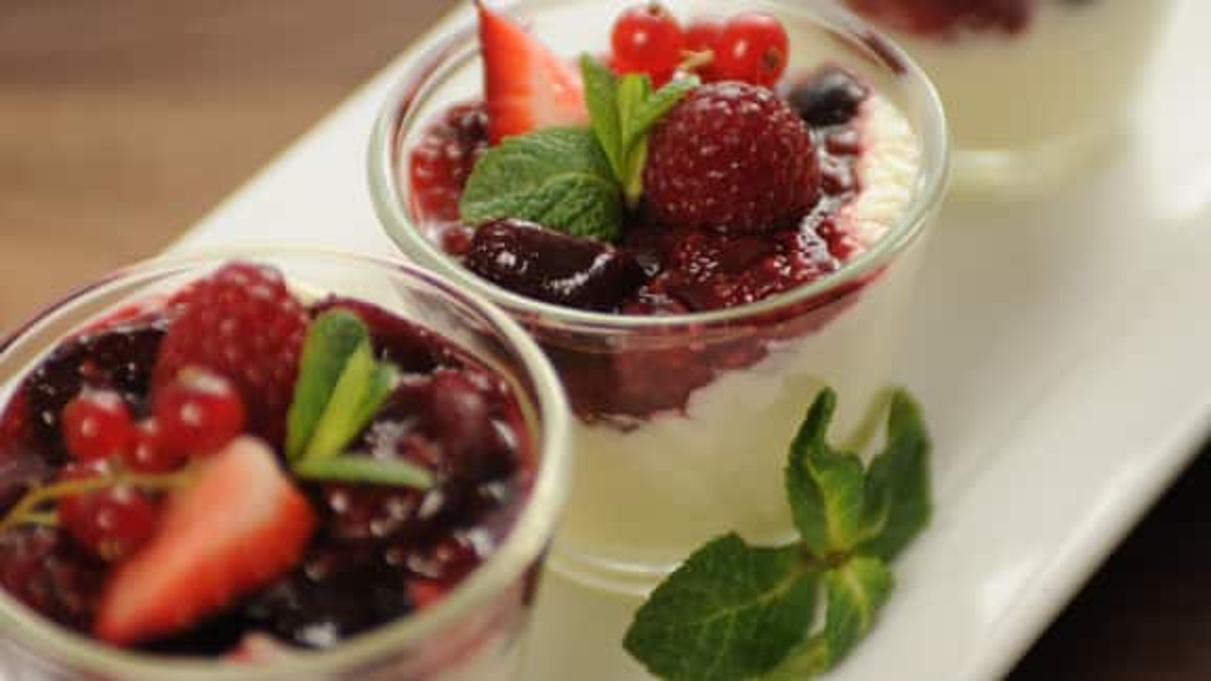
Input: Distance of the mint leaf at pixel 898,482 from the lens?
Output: ~0.341 metres.
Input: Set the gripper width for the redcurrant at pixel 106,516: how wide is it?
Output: ~0.008 metres.
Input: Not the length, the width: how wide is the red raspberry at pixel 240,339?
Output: ~0.019 metres.
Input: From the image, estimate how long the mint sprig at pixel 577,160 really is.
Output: ~0.035 metres.
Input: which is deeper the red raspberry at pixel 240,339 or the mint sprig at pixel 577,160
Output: The mint sprig.
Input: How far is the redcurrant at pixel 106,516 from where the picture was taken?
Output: ~0.258 metres.
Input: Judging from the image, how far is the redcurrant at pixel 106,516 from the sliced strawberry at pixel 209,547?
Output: ~0.012 metres.
